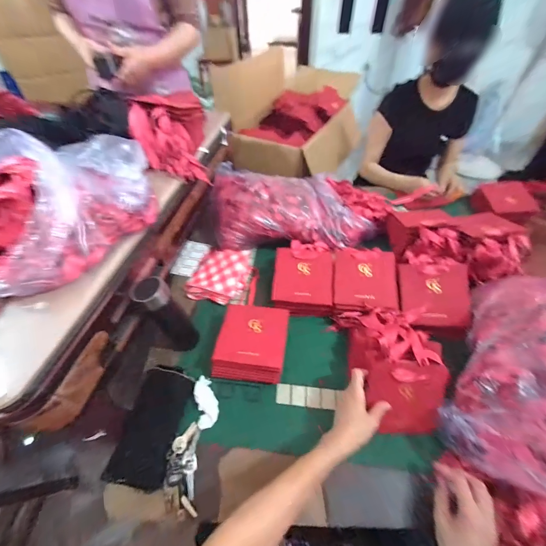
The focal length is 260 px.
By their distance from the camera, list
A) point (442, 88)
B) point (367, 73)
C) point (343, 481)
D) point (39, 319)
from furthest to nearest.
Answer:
point (367, 73) > point (442, 88) > point (343, 481) > point (39, 319)

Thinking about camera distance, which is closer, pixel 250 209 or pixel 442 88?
pixel 250 209

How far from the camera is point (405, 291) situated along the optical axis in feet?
1.98

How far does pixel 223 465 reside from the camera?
0.48 m

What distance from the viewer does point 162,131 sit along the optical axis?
587mm

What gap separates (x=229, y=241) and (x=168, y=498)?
574 mm

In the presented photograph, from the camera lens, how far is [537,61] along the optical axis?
5.116ft

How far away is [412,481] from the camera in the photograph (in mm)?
459

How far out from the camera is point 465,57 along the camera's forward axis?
2.642 ft

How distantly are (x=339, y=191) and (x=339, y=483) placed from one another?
73.1cm

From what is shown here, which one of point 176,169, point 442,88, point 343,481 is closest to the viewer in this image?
point 343,481

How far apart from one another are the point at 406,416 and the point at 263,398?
27.4cm

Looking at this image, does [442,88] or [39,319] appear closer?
[39,319]

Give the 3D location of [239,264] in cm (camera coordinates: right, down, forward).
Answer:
(-8.8, -2.2, 69.8)

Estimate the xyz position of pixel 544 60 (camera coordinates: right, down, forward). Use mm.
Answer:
(1564, -1222, 1509)

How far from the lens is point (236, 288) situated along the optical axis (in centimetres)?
70.0

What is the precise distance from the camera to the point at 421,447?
0.47 meters

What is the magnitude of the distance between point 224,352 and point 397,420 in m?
0.35

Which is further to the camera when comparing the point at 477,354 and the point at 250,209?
the point at 250,209

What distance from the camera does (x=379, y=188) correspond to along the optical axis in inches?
43.74

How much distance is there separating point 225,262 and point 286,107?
2.990 feet

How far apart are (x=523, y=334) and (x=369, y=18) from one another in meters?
2.41

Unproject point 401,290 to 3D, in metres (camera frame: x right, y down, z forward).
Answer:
(0.298, 0.040, 0.607)
